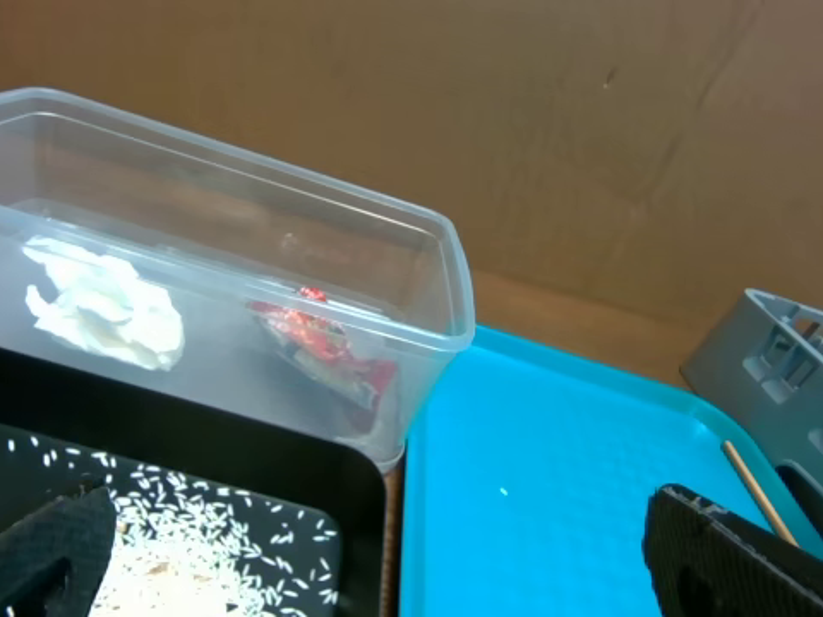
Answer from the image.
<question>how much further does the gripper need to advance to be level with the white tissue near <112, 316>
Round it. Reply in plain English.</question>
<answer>About 17 centimetres along the axis.</answer>
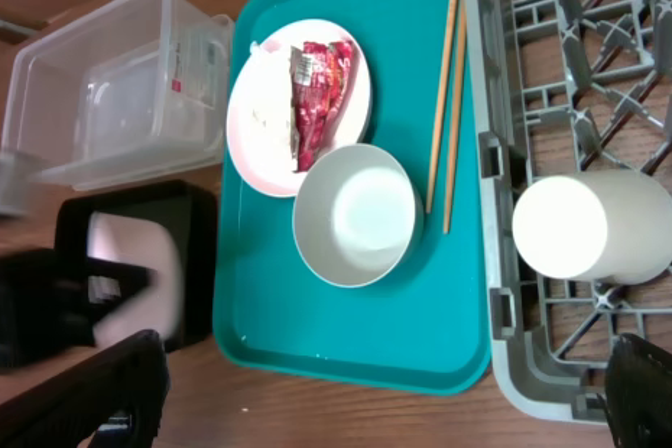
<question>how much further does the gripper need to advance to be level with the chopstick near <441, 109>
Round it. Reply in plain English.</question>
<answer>About 33 centimetres along the axis.</answer>
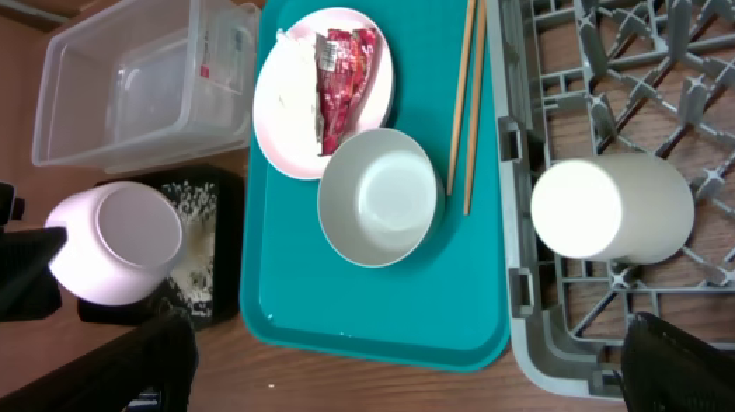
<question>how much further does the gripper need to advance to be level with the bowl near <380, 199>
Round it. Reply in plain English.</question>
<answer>About 31 centimetres along the axis.</answer>
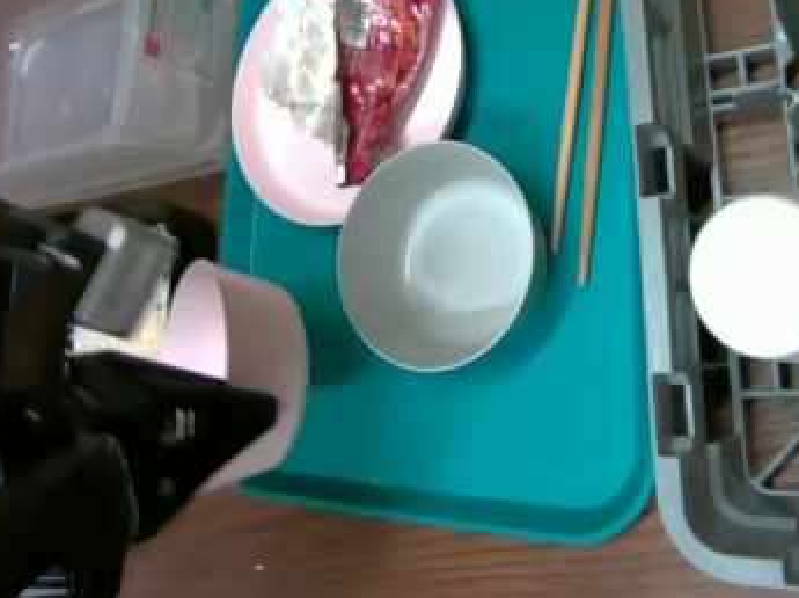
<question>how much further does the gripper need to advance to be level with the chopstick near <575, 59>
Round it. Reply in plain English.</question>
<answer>About 34 centimetres along the axis.</answer>
